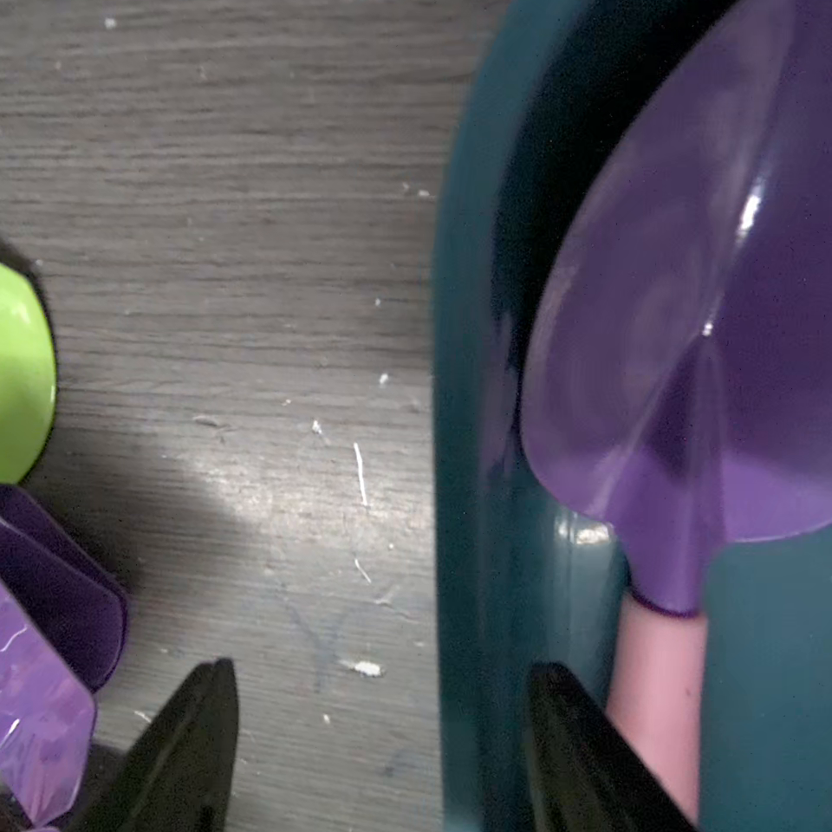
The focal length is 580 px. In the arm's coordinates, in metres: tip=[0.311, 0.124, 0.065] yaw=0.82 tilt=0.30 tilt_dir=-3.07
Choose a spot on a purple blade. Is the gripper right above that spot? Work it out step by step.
Purple blade: at (747, 265)
Going straight down, the gripper lands at: (442, 517)
Error right in the picture ≈ 0.050 m
Error up in the picture ≈ 0.063 m
Picture right, in the arm's axes = (cos(yaw), sin(yaw)) = (cos(0.82), sin(0.82)) = (0.682, 0.731)
Picture up, in the arm's axes = (-sin(yaw), cos(yaw)) = (-0.731, 0.682)
Move = error right · picture right + error up · picture up = 0.050 · (0.682, 0.731) + 0.063 · (-0.731, 0.682) = (-0.012, 0.080) m
New position = tip + move = (0.311, 0.124) + (-0.012, 0.080) = (0.299, 0.204) m
Length of the move = √((-0.012)² + 0.080²) = 0.081 m
Lined up (within 0.02 m)? 0.081 ≥ 0.02, so no
